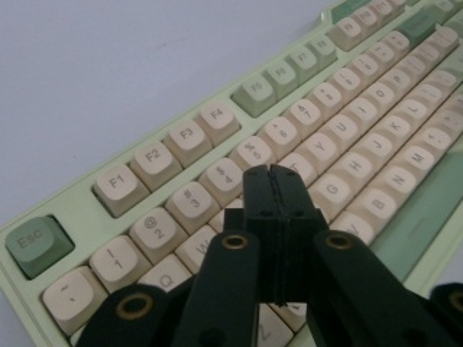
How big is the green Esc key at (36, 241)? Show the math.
Physical span ≈ 1.9 cm
Edges: (24, 224), (52, 264)
Span in the image = √((52 - 24)² + (264 - 224)²) = 49 px
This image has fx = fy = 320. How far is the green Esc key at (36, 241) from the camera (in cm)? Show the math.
Depth = focal length × physical span / span in the image = 320 × 1.9 / 49 = 12.4 cm
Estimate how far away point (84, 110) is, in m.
0.20
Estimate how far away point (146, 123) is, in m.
0.20
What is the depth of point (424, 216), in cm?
14.2
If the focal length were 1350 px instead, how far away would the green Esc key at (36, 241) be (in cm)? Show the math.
Depth = focal length × physical span / span in the image = 1350 × 1.9 / 49 = 52.3 cm
